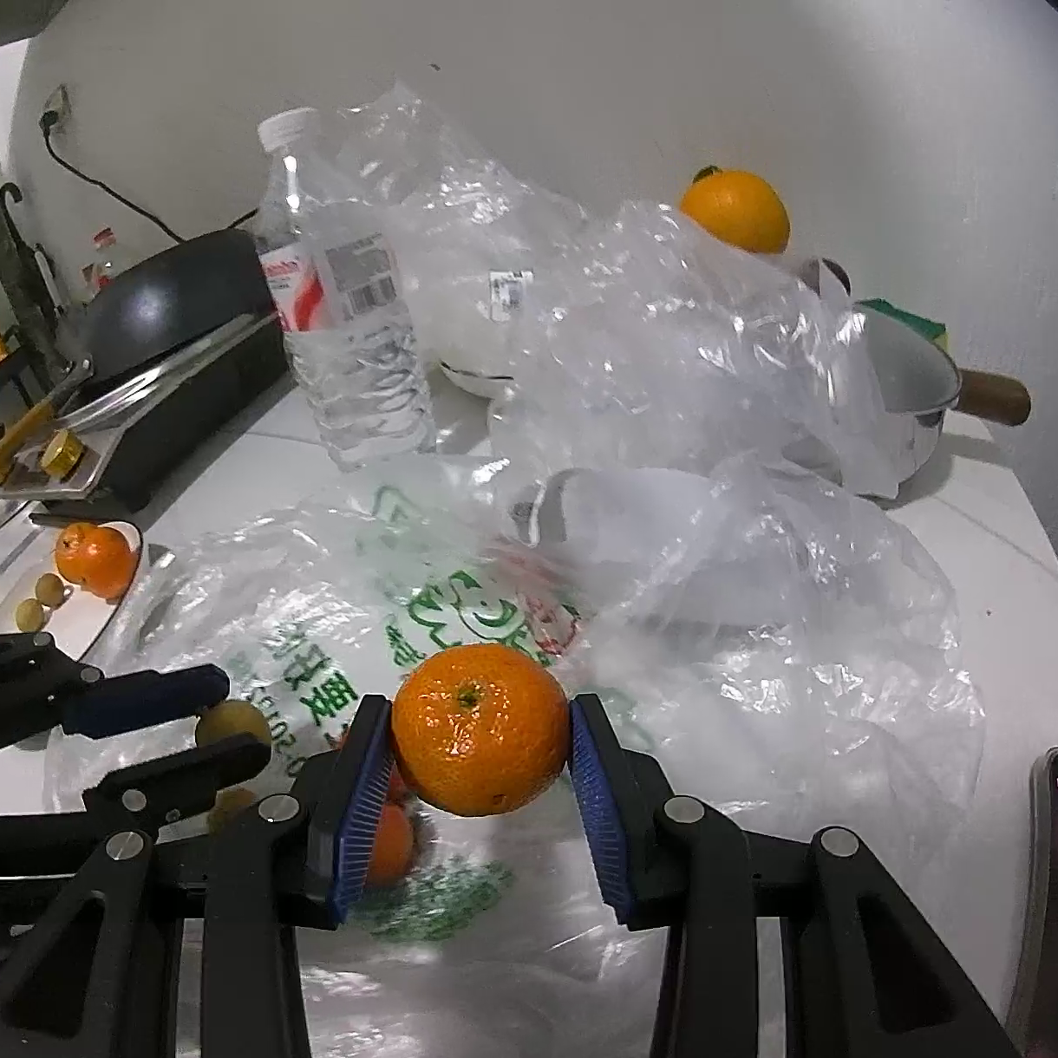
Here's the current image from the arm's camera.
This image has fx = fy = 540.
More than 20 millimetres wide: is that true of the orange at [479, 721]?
yep

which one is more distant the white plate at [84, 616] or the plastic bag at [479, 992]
the white plate

